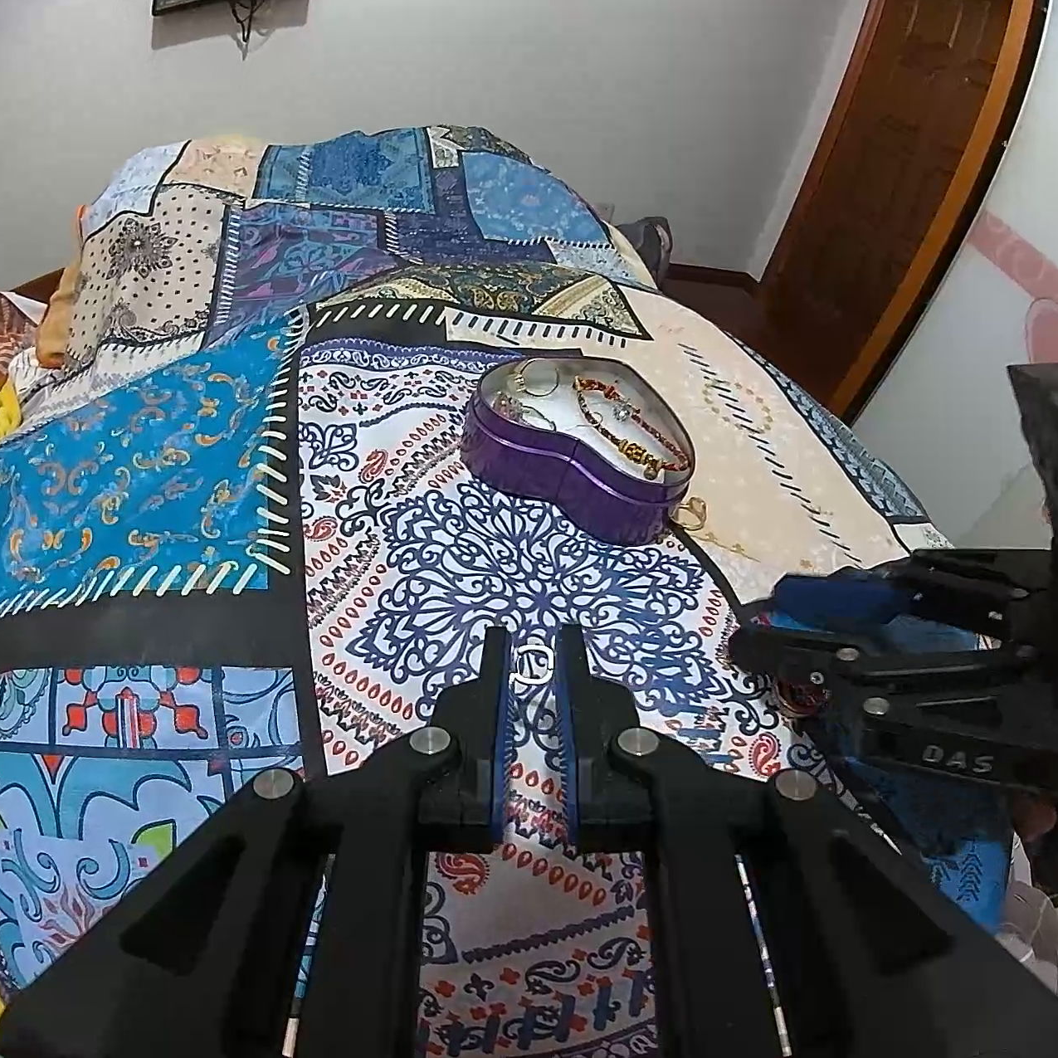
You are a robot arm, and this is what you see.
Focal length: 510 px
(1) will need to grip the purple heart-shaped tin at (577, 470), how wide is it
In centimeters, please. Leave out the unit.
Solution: 9.7
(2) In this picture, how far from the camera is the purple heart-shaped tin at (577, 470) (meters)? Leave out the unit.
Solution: 0.202
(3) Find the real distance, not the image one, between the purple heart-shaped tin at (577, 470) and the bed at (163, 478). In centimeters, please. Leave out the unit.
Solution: 19.3
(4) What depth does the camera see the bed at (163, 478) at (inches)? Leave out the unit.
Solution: 7.6
